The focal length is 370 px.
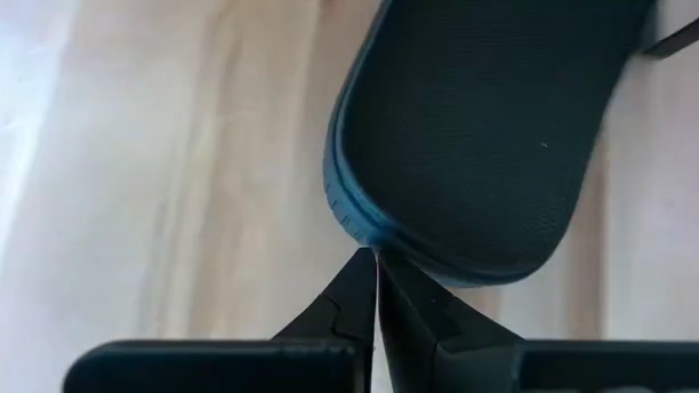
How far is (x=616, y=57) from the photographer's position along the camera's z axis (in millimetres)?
167

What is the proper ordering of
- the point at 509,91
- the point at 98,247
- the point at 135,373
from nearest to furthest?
the point at 135,373 < the point at 98,247 < the point at 509,91

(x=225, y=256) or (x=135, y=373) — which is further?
(x=225, y=256)

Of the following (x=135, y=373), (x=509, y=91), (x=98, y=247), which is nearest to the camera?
(x=135, y=373)

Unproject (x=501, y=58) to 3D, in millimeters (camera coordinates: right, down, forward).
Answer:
(65, -58, 157)

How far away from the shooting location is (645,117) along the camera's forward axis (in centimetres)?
16.8

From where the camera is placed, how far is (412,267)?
90mm

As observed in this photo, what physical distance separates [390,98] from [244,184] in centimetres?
6.5

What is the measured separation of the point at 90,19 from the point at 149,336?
12.1 cm

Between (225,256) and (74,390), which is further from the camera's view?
(225,256)

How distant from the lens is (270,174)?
0.461 feet

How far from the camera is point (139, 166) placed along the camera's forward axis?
0.443ft

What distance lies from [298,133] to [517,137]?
0.089 metres

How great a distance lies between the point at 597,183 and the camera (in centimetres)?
15.9

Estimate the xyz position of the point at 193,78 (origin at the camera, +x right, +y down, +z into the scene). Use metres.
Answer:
(-0.060, -0.046, 0.143)

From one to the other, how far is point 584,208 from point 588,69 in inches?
2.45

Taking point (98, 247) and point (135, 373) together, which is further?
point (98, 247)

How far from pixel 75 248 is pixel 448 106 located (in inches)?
5.79

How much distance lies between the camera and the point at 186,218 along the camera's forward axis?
0.134 metres

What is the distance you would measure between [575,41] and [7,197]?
0.762 ft

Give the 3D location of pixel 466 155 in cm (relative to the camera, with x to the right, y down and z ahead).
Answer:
(4.6, -1.6, 14.6)

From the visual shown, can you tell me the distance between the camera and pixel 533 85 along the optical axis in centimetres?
15.7

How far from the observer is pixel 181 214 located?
13.4 cm
